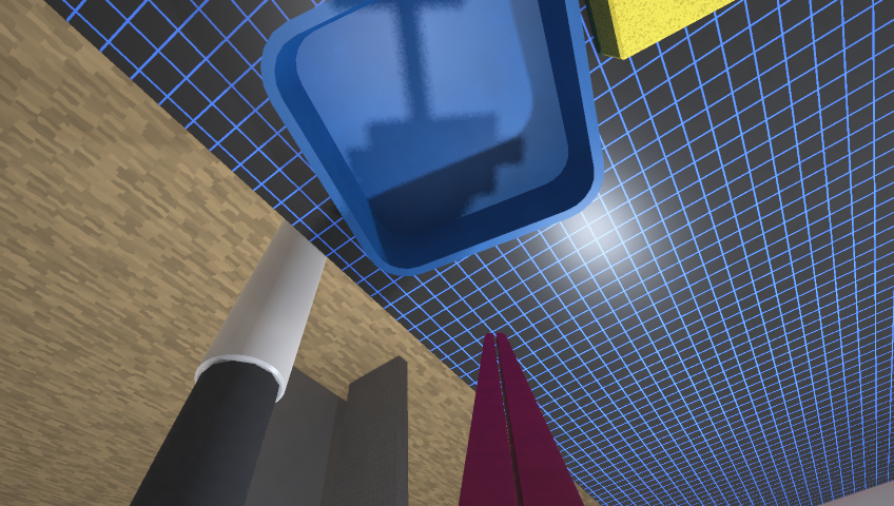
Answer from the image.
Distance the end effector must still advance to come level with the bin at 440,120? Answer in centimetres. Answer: About 21.0 cm
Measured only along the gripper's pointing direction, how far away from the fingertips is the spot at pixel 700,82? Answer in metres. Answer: About 0.232 m
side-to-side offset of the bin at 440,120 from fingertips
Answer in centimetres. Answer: 1.7 cm to the left
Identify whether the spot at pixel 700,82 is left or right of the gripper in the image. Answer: Right
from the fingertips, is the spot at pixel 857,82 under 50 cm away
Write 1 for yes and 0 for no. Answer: 1
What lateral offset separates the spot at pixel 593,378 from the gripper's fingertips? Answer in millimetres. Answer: 175 mm to the right
